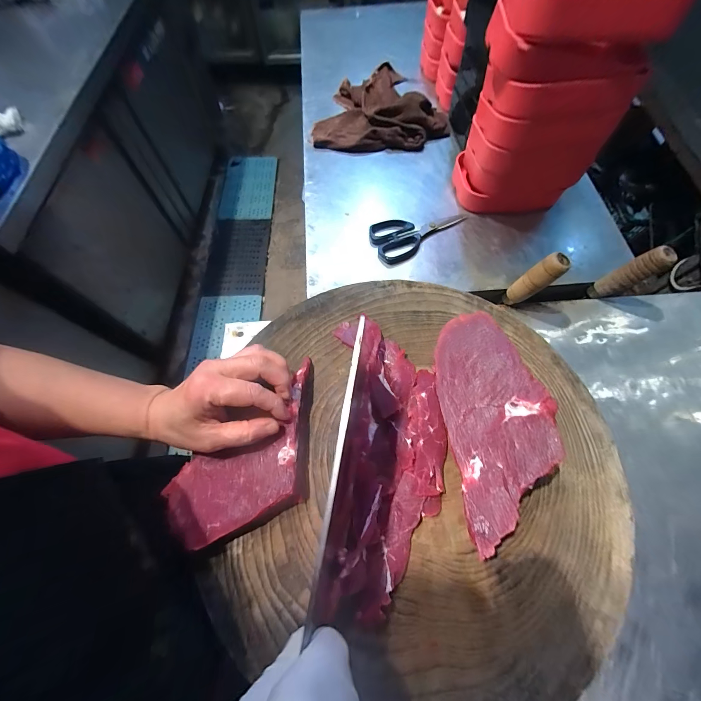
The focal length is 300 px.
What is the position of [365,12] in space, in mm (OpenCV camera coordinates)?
(42, -935, 820)

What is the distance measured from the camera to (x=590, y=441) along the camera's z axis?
0.944 ft

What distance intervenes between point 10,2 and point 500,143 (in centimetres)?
147.5

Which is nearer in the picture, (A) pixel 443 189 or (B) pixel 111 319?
(A) pixel 443 189

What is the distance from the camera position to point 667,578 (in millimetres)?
327

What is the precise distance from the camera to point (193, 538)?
250 millimetres

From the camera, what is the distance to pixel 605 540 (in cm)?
25.7

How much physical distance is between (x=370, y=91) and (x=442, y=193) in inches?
12.92

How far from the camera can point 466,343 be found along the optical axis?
12.07 inches

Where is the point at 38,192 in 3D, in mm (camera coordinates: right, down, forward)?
(-692, -350, 657)

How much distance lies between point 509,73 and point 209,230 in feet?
4.903

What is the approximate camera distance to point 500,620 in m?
0.238

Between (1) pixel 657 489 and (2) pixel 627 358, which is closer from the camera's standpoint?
(1) pixel 657 489

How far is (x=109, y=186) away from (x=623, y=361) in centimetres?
116.1

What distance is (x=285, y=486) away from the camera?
0.256 metres

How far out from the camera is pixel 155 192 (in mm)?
1053

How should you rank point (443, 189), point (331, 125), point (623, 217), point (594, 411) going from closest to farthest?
point (594, 411) → point (443, 189) → point (331, 125) → point (623, 217)

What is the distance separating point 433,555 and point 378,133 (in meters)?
0.689

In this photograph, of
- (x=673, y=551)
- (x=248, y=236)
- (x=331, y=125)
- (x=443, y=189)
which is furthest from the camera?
(x=248, y=236)

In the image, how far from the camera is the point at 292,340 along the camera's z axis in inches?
13.34

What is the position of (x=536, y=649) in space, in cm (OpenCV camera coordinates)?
(14.4, 23.2, 23.0)

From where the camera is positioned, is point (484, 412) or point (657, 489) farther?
point (657, 489)

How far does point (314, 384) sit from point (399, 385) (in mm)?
91
